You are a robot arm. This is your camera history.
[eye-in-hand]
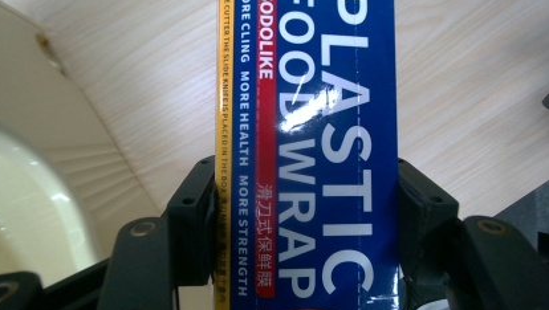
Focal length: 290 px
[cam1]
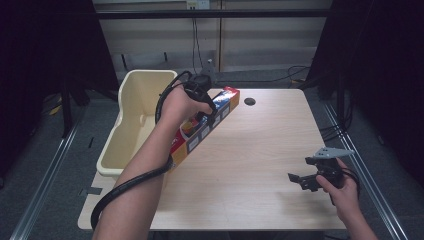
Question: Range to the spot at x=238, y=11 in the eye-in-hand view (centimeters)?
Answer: The spot at x=238, y=11 in the eye-in-hand view sits about 8.7 centimetres away.

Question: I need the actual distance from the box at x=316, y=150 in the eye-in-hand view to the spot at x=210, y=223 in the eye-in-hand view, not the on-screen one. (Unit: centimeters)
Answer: The distance is about 3.7 centimetres.

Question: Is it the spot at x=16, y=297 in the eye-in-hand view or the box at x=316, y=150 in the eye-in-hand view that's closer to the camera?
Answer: the spot at x=16, y=297 in the eye-in-hand view

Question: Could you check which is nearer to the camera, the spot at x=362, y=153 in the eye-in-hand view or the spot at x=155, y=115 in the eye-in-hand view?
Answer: I'd say the spot at x=362, y=153 in the eye-in-hand view.

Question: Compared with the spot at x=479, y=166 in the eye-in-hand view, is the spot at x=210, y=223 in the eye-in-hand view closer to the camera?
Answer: yes

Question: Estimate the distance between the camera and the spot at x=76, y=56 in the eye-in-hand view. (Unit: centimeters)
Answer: It's 26.8 centimetres away.

